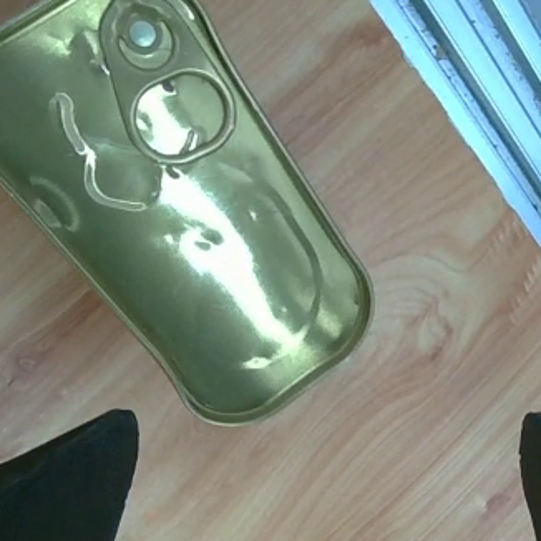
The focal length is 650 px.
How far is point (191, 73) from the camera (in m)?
0.136
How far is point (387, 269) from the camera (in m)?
0.220
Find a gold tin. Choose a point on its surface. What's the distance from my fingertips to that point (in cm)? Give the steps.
Where the fingertips would meet: at (325, 429), depth ≈ 14.9 cm
Gold tin: at (105, 107), depth ≈ 13.2 cm
Forward = object depth - fingertip depth = 13.2 - 14.9 = -1.7 cm
Right of the fingertips ≈ -4.5 cm
Down from the fingertips ≈ -6.8 cm
Distance = √(forward² + right² + down²) = √((-1.7)² + (-4.5)² + (-6.8)²) = 8.3 cm
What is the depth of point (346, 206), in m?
0.208
